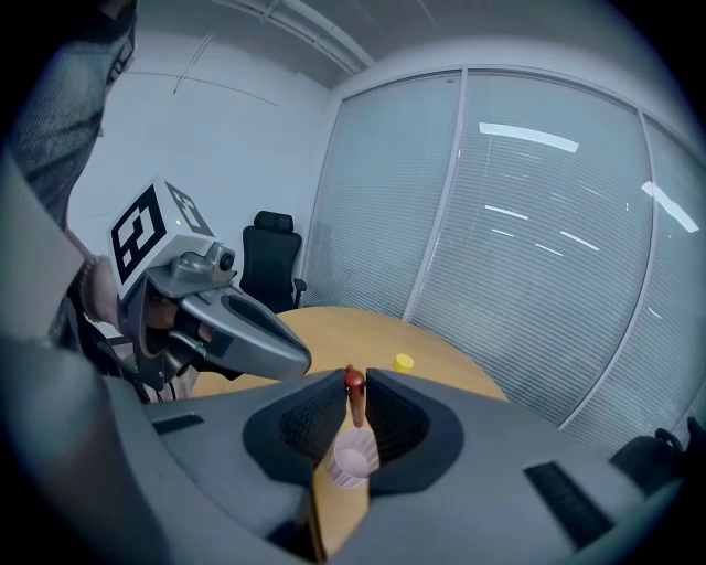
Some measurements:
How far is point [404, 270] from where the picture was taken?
93.9 cm
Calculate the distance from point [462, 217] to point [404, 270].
42.0 cm
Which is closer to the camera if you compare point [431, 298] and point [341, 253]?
point [431, 298]
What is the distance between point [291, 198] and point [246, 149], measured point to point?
57.8 cm
